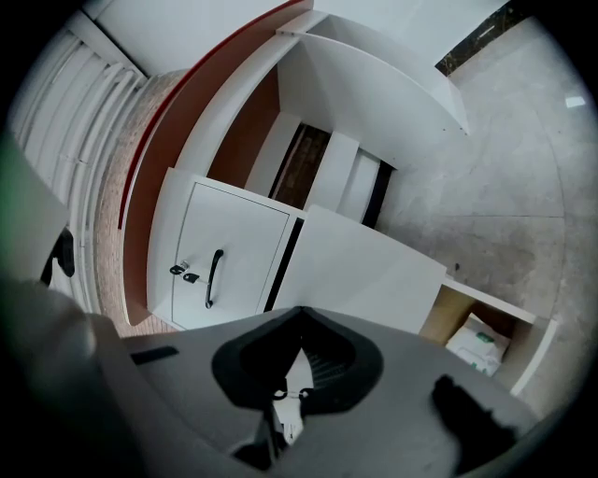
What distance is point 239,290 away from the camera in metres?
0.22

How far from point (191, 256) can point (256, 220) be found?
136mm

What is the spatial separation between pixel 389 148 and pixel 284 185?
22.70 inches

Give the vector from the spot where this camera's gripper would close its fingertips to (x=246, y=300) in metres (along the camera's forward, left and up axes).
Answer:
(0.117, 0.090, -0.053)

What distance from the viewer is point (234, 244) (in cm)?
21.3

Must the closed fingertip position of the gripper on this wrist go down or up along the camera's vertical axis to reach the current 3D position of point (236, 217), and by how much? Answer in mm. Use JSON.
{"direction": "up", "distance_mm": 87}

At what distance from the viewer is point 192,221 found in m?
0.20

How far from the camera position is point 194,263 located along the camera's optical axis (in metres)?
0.21

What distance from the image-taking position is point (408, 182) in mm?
568

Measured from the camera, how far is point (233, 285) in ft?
0.72

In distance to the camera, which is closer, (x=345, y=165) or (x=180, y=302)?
(x=180, y=302)

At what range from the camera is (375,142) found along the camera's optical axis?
0.55 meters

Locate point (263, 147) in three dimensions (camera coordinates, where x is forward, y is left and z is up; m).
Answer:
(0.579, 0.179, 0.428)

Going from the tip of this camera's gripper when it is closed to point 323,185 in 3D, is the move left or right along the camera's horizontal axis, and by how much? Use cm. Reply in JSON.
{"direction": "right", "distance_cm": 10.6}

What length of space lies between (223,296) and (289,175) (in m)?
0.71

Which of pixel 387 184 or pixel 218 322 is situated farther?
pixel 387 184

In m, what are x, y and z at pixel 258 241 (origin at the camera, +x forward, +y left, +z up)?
(0.216, 0.069, -0.003)

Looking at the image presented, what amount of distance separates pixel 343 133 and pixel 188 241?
764 millimetres

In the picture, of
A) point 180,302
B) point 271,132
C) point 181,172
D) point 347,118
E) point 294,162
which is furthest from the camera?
point 294,162

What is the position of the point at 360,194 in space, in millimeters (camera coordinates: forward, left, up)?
(744, -328, 253)

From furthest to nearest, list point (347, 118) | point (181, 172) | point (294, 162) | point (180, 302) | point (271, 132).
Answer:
1. point (294, 162)
2. point (271, 132)
3. point (347, 118)
4. point (180, 302)
5. point (181, 172)

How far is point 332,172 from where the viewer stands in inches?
24.10

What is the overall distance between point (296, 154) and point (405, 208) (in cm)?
64.3

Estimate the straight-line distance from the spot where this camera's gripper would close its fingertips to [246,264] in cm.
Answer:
14.0

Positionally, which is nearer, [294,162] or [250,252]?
[250,252]

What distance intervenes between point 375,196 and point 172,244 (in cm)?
89.9

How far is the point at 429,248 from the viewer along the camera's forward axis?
0.38 m
